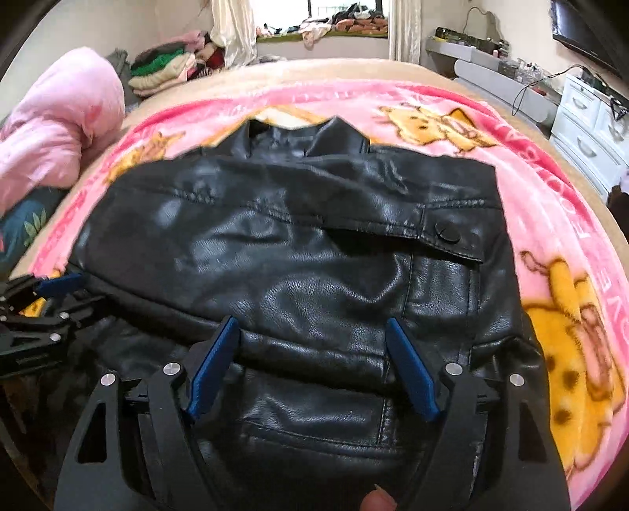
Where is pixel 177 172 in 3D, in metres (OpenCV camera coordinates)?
(-0.134, -0.085, 0.202)

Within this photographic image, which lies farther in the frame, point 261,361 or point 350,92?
point 350,92

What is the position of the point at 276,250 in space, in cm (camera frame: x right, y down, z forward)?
(-2.2, -0.4, 14.4)

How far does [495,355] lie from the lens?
103mm

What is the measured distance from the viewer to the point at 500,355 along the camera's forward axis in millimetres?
102

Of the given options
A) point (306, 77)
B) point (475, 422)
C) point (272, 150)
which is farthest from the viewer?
point (306, 77)

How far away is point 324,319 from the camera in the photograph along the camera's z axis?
0.393 ft

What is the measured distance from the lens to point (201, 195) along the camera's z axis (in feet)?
0.595

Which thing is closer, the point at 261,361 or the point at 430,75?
the point at 261,361

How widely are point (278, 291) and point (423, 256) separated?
0.280 ft

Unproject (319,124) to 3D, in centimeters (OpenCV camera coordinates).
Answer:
(0.9, -18.7, 30.1)

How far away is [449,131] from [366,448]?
415mm

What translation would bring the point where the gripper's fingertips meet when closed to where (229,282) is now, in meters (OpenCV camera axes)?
(-0.048, -0.023, 0.001)

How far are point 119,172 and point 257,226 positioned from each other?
0.424 metres

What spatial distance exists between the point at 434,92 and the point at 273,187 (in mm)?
548

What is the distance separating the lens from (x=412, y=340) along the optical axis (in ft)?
0.301

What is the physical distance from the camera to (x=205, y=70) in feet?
4.558

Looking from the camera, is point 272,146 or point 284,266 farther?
point 272,146

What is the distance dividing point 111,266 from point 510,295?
0.280 metres

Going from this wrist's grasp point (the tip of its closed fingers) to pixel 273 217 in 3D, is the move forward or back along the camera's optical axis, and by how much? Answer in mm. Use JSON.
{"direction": "forward", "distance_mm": 32}

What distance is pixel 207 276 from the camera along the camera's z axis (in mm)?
132

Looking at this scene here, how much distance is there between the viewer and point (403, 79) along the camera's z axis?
2.111 feet

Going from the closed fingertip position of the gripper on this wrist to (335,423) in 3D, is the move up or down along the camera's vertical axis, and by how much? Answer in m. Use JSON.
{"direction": "down", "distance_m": 0.046}

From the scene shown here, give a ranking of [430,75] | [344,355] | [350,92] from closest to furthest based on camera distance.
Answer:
[344,355] → [350,92] → [430,75]

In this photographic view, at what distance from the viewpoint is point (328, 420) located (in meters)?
0.102

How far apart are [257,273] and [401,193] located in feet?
0.372

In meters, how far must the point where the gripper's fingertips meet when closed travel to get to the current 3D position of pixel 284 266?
0.037
